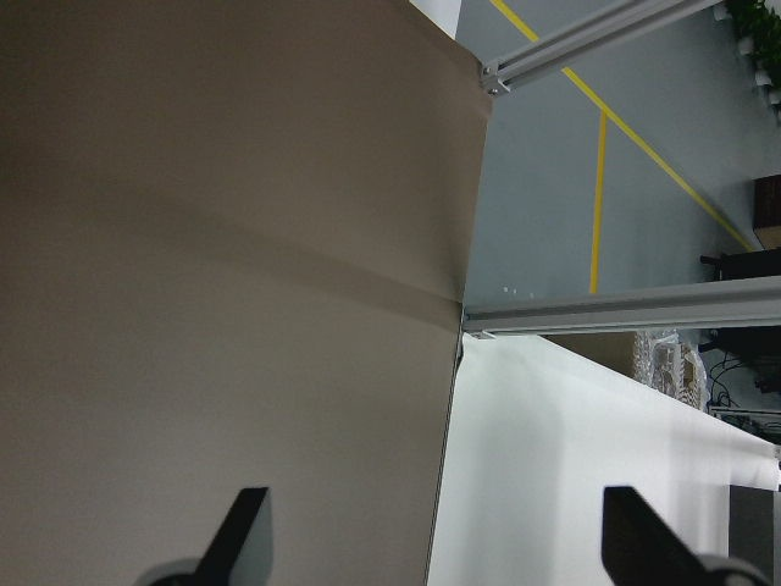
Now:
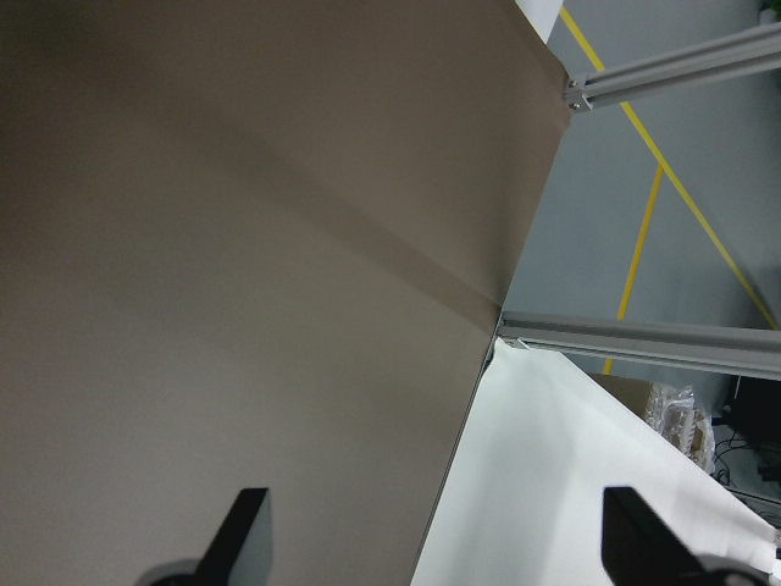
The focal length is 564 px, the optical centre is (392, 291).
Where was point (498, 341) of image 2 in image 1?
[465, 336]
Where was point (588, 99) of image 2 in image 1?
[505, 82]
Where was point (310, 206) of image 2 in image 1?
[250, 255]
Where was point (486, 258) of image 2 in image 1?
[436, 260]
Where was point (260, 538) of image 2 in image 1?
on the gripper
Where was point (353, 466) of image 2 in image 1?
[346, 492]
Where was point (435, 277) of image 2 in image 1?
[389, 291]
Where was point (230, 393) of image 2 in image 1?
[208, 454]
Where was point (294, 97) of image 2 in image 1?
[211, 152]
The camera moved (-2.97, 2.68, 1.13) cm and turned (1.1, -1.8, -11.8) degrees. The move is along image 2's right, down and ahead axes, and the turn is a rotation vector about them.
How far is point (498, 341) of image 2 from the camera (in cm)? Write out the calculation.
In image 1: (465, 336)
Lens distortion: small
Without the rotation = (465, 336) rotated by (-1.1, 1.8, 11.8) degrees = (471, 363)
Parallax in x = 471 - 498 = -27 px
Pixels from centre = 471 - 392 = 79 px
Depth = (focal length * move right - pixels from centre * move ahead) / parallax = (564 * (-2.97) - 79 * 1.13) / (-27) = (-1675.08 - 89.27) / (-27) = -1764.35 / (-27) = 65.3 cm
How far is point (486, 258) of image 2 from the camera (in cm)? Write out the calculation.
In image 1: (436, 260)
Lens distortion: small
Without the rotation = (436, 260) rotated by (-1.1, 1.8, 11.8) degrees = (458, 282)
Parallax in x = 458 - 486 = -28 px
Pixels from centre = 458 - 392 = 66 px
Depth = (focal length * move right - pixels from centre * move ahead) / parallax = (564 * (-2.97) - 66 * 1.13) / (-28) = (-1675.08 - 74.58) / (-28) = -1749.66 / (-28) = 62.5 cm
